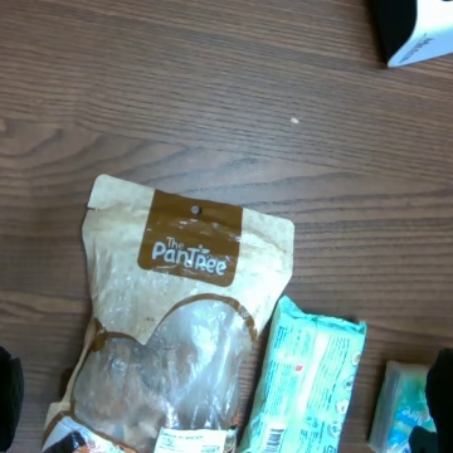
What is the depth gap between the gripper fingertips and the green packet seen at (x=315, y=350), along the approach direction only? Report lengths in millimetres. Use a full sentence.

The approach depth from the fingertips to the green packet seen at (x=315, y=350) is about 162 millimetres.

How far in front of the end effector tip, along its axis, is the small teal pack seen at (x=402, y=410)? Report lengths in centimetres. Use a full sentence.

The along-axis distance from the fingertips to the small teal pack seen at (x=402, y=410) works out to 15 centimetres.

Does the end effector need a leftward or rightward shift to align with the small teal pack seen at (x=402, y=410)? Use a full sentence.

In the photo, the small teal pack seen at (x=402, y=410) is found to the right of the gripper.

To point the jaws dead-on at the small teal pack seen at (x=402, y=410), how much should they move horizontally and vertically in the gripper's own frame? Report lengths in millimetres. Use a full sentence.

The in-plane displacement from the gripper axis to the small teal pack seen at (x=402, y=410) amounts to 152 millimetres to the right and 201 millimetres down.

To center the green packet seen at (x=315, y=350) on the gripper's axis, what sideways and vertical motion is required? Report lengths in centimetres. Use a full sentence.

To line the gripper up with the green packet seen at (x=315, y=350) in its own frame, it should move 8 centimetres to the right and 14 centimetres down.

